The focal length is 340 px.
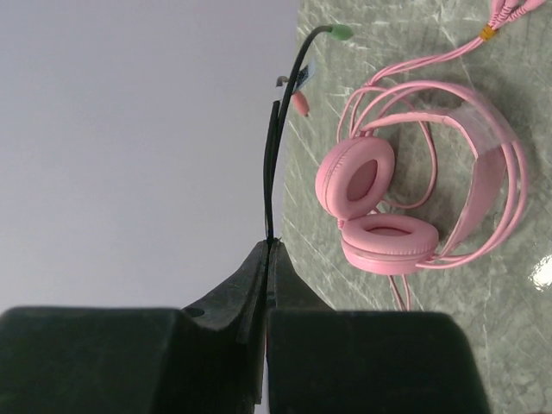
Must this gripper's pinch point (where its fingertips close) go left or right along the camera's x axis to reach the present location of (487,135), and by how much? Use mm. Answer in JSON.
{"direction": "right", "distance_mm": 167}

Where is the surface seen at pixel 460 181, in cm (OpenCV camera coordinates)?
(18.1, -2.4, 34.4)

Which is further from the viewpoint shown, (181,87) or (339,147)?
(181,87)

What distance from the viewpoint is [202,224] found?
27.64 inches

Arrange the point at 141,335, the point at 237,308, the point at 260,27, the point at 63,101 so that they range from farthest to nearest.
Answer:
the point at 260,27, the point at 63,101, the point at 237,308, the point at 141,335

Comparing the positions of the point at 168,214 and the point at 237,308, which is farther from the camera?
the point at 168,214

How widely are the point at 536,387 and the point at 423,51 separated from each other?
1.166 ft

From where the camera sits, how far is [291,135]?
0.637 metres

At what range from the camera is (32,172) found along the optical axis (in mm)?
472

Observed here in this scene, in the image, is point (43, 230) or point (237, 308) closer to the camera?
point (237, 308)

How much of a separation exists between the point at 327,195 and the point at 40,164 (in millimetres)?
402

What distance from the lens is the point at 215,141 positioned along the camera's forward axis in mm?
588

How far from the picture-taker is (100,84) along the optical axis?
0.443m

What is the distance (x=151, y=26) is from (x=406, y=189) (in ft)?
1.252

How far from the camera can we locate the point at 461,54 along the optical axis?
0.990 ft

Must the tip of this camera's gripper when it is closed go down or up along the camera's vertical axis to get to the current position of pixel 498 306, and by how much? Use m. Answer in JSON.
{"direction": "down", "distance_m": 0.086}

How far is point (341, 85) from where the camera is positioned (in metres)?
0.464

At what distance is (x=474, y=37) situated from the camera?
0.287 meters

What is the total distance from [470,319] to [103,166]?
0.543 m

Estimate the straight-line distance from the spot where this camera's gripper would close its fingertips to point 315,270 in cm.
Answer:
59.6

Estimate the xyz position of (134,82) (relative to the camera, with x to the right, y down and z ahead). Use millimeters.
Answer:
(-203, -168, 462)

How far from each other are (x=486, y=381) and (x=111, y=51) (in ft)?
1.991

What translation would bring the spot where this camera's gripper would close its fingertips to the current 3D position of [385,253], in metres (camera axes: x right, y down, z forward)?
(0.110, 0.030, 0.195)

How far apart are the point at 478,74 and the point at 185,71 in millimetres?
374

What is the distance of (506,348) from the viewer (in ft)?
1.161

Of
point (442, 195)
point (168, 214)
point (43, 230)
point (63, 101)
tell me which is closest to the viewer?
point (442, 195)

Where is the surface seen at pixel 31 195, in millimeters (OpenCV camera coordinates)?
(-368, -15, 492)
